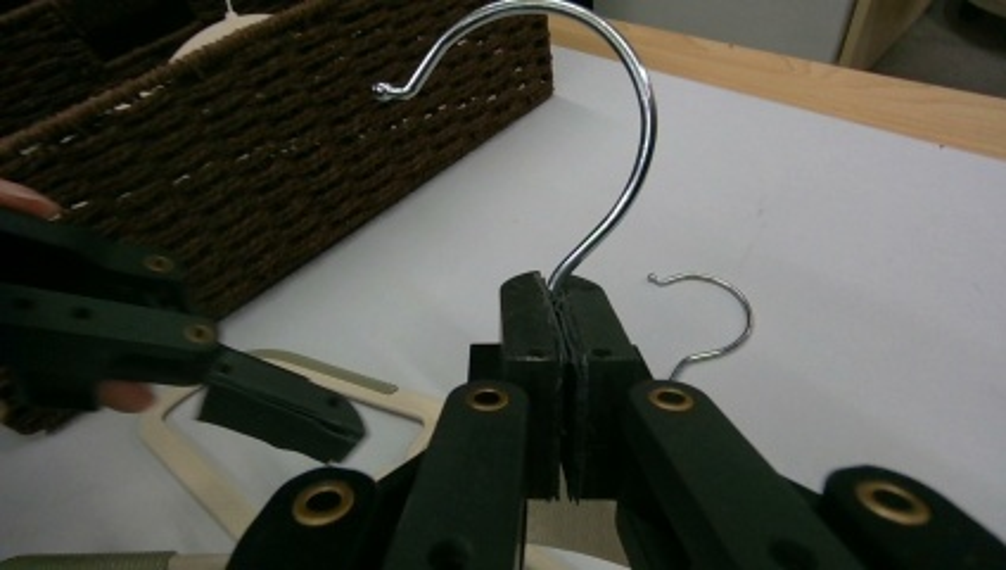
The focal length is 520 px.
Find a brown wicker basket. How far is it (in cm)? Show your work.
Location: (231, 160)
Opposite edges: (232, 36), (357, 227)
Span in pixels = √((357 - 232)² + (227 - 36)²) = 228 px
Physical span ≈ 11.6 cm
Distance from the camera = focal length × physical span / span in pixels = 520 × 11.6 / 228 = 26.5 cm
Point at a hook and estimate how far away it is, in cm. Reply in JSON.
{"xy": [701, 357], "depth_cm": 22.1}
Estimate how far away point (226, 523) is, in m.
0.208
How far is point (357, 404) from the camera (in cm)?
23.7
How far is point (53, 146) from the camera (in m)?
0.204
